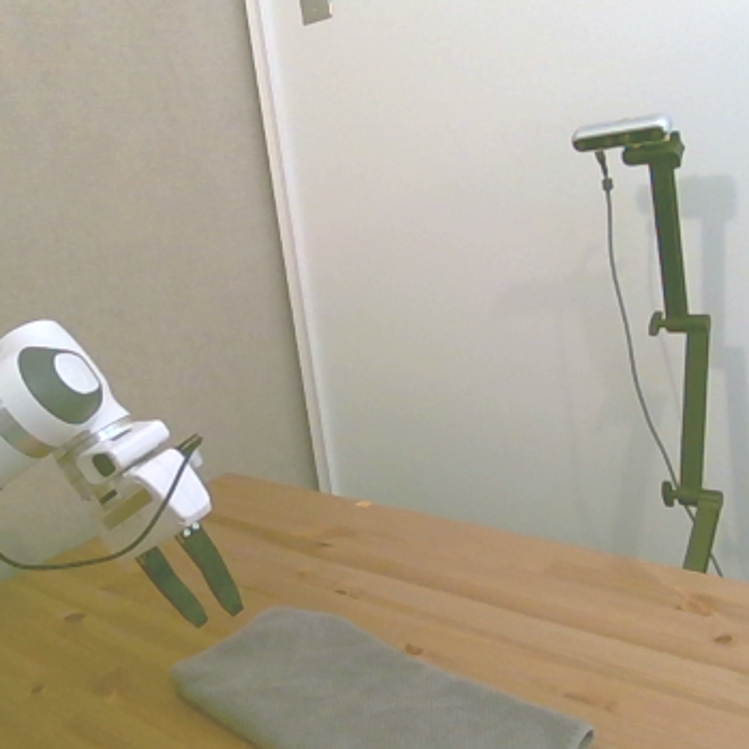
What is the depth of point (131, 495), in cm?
83.7
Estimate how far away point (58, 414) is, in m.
0.739
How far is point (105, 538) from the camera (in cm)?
91.9
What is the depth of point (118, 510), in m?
0.872
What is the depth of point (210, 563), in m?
0.826
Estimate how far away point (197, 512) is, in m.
0.792
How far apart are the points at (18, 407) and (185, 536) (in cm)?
19.8
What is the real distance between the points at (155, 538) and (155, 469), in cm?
9.1
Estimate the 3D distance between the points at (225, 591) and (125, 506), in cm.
13.5
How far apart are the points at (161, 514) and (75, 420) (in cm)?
12.4
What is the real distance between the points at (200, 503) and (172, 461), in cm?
4.9
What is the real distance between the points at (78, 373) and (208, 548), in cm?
21.0
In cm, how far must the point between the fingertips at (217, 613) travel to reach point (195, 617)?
4.1
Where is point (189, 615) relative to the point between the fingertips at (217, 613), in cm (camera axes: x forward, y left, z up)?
2.5, 3.3, -0.9
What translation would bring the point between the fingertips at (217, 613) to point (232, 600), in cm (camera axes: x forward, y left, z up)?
-3.8, -2.1, 2.3
